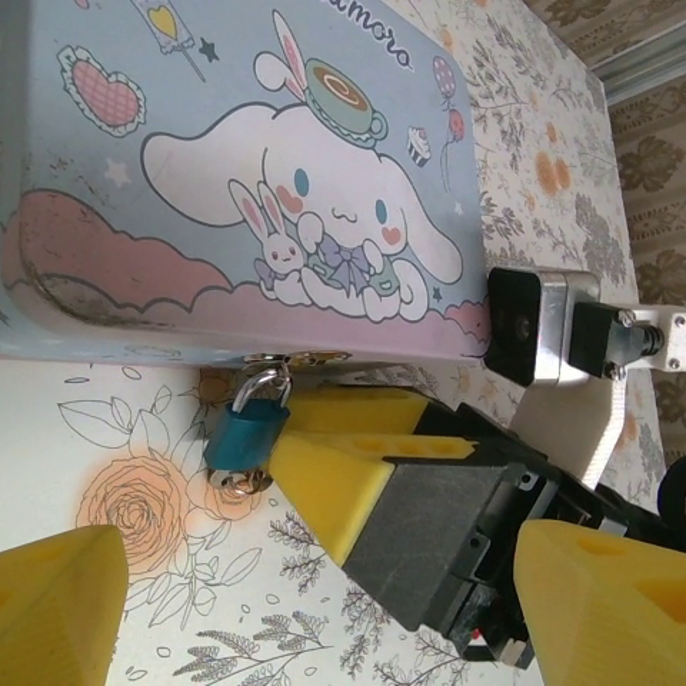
Do you need to move left to be aligned with the teal-blue padlock located at (x=247, y=429)? Reply YES or NO.
=> YES
What forward advance puts the fingertips level with the teal-blue padlock located at (x=247, y=429)?
=> Close to 8.1 centimeters.
